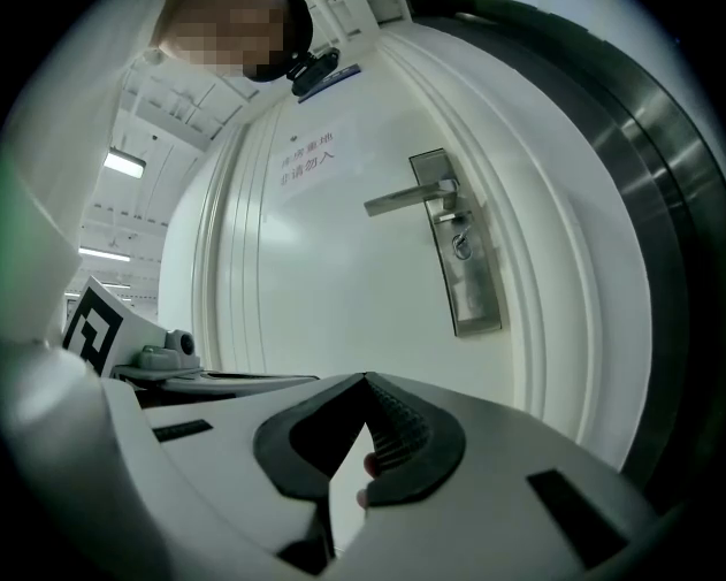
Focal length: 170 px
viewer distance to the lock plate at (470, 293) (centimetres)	22.9
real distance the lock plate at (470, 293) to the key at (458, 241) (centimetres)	8.1
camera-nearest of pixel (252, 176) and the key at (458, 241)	key at (458, 241)
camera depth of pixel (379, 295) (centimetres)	29.1
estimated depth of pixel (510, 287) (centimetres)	19.7
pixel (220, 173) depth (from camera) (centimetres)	59.6
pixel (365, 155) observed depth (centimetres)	32.8
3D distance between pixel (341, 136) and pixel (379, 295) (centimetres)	42.0
